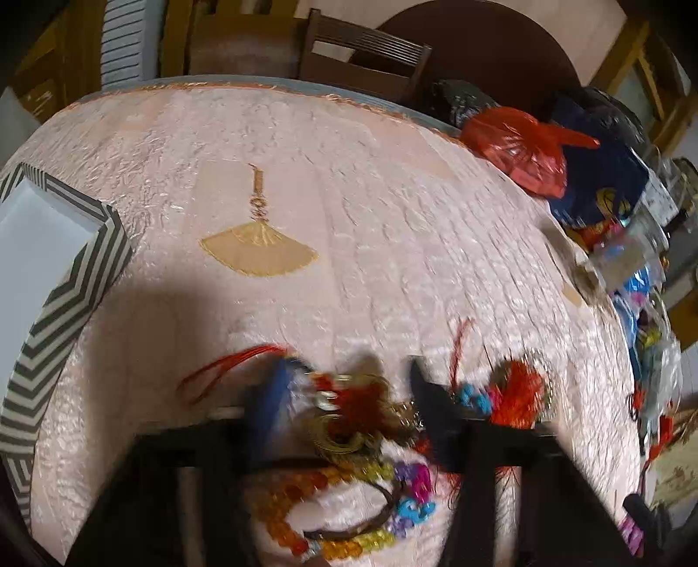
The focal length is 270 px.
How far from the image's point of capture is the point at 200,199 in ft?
0.531

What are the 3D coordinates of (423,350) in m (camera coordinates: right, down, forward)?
(0.045, 0.035, 0.157)

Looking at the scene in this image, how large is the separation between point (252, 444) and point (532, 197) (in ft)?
1.839

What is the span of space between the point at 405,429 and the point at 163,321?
0.135 m

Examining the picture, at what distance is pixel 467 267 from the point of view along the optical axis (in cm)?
21.4

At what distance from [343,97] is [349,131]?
0.478ft

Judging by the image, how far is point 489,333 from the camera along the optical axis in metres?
0.182

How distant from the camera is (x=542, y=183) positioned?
37.8cm

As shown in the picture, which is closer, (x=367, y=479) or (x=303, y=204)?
(x=367, y=479)

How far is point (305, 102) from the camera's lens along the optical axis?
0.298 meters

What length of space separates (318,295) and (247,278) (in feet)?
0.138

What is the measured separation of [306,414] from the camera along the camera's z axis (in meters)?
0.117

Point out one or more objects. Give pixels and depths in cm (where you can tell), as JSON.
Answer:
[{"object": "chevron-edged tray", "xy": [74, 301]}, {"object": "gold-and-red charm", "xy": [353, 415], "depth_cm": 11.5}]

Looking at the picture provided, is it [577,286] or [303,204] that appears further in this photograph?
[577,286]

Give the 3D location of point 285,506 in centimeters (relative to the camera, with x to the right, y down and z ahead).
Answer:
(-2.7, 9.0, 8.5)

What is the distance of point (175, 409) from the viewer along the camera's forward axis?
9.6 cm

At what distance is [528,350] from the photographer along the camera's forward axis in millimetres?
188

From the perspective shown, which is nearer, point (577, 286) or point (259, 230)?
point (259, 230)
